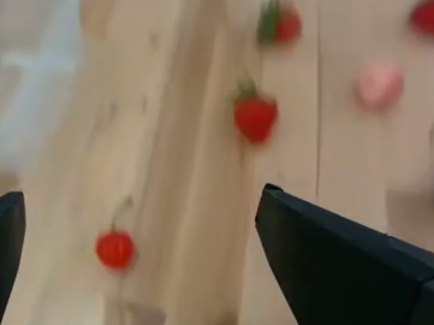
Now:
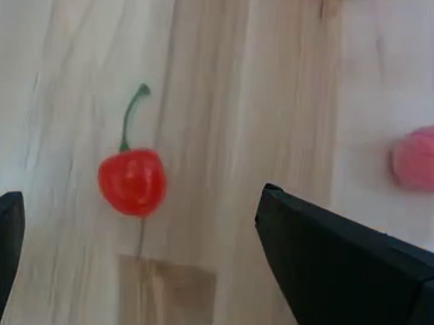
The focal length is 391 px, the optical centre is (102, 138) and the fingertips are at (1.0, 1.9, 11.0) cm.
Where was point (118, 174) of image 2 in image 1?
[105, 243]
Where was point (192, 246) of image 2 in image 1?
[152, 295]
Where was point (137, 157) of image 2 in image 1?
[117, 234]
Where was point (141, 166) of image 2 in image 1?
[118, 240]
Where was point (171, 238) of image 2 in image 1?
[139, 289]
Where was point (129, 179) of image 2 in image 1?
[111, 247]
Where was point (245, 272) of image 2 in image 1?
[184, 315]
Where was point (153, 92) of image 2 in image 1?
[134, 203]
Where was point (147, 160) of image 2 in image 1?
[122, 237]
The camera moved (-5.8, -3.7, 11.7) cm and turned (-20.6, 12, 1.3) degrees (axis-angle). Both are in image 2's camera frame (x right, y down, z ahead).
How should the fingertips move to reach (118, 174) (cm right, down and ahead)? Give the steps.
Match in image 1: (105, 243)
Lens distortion: small
Without the rotation = (105, 243) rotated by (20.6, -12, -1.3) degrees = (23, 101)
Shift in x = 23 - 118 = -95 px
Pixels from centre = 23 - 102 = -79 px
Depth = (focal length · move right - pixels from centre · move ahead) / shift = (391 · (-5.8) - (-79) · 11.7) / (-95) = (-2267.8 - (-924.3)) / (-95) = -1343.5 / (-95) = 14.1 cm
Right of the camera = (x - centre x) · depth / focal length = (118 - 102) · 14.1 / 391 = 0.6 cm
Down from the camera = (y - centre y) · depth / focal length = (174 - 138) · 14.1 / 391 = 1.3 cm
From the fingertips = (right, down, depth) - fingertips = (0.6, 1.3, 14.1) - (1.0, 1.9, 11.0) = (-0.4, -0.6, 3.1) cm
If I closed now, would that point be between the fingertips? no
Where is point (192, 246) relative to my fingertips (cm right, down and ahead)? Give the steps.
Match in image 1: (152, 295)
Lens distortion: small
Without the rotation = (152, 295) rotated by (20.6, -12, -1.3) degrees = (70, 146)
Shift in x = 70 - 192 = -122 px
Pixels from centre = 70 - 102 = -32 px
Depth = (focal length · move right - pixels from centre · move ahead) / shift = (391 · (-5.8) - (-32) · 11.7) / (-122) = (-2267.8 - (-374.4)) / (-122) = -1893.4 / (-122) = 15.5 cm
Right of the camera = (x - centre x) · depth / focal length = (192 - 102) · 15.5 / 391 = 3.6 cm
Down from the camera = (y - centre y) · depth / focal length = (246 - 138) · 15.5 / 391 = 4.3 cm
From the fingertips = (right, down, depth) - fingertips = (3.6, 4.3, 15.5) - (1.0, 1.9, 11.0) = (2.6, 2.4, 4.5) cm
If I closed now, would that point be between the fingertips? no
